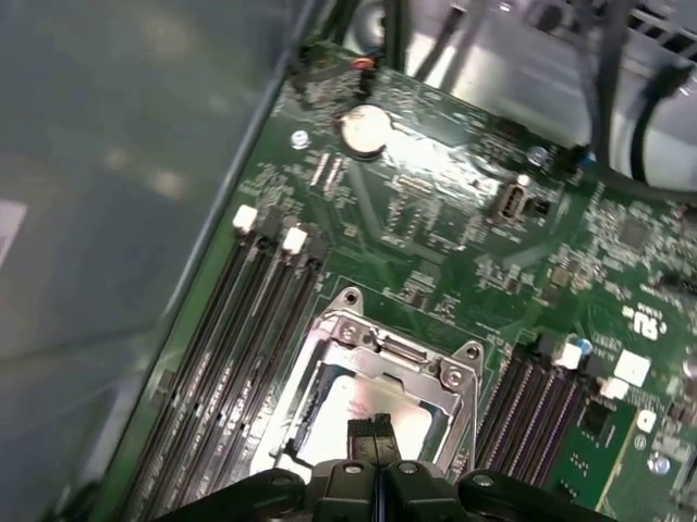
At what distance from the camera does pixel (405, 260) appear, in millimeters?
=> approximately 182 millimeters
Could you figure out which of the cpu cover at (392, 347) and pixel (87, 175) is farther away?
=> the cpu cover at (392, 347)
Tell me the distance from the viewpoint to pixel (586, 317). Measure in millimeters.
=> approximately 184 millimeters
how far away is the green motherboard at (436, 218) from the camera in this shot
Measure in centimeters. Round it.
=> approximately 18 centimeters
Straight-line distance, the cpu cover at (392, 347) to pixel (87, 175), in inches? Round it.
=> approximately 5 inches
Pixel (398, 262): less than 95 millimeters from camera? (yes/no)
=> no
